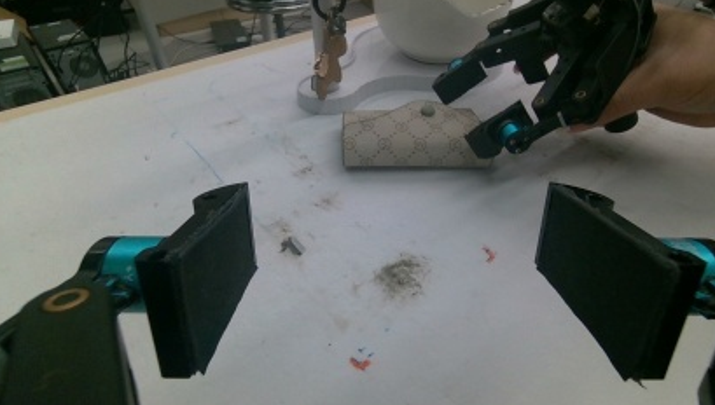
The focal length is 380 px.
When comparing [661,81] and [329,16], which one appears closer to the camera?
[661,81]

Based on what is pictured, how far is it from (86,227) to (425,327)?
214 millimetres

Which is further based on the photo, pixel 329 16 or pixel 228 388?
pixel 329 16

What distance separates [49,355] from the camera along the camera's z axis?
5.2 centimetres

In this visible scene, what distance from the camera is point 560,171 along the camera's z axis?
27.7 centimetres

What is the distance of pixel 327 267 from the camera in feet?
0.70

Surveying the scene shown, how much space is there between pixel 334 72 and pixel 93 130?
21.1 cm

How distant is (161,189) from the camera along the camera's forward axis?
264mm

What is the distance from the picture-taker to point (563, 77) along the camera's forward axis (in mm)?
219

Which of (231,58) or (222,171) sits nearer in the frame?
(222,171)

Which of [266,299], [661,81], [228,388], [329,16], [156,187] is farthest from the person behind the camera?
[329,16]

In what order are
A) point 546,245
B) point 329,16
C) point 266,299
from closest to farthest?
point 546,245 < point 266,299 < point 329,16

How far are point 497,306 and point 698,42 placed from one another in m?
0.20

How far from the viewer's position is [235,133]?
12.46 inches

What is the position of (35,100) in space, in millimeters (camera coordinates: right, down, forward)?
(-981, -312, 1159)

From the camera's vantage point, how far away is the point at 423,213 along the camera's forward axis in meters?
0.25

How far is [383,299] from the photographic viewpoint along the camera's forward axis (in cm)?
19.8

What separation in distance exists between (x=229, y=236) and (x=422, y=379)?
0.12 metres

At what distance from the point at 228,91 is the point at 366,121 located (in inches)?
6.99

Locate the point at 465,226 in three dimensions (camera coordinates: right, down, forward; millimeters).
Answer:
(68, 15, 238)

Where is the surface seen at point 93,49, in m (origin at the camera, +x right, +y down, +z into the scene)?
(-0.932, -0.541, 1.339)

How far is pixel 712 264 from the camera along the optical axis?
73mm

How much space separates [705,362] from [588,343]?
0.05 meters
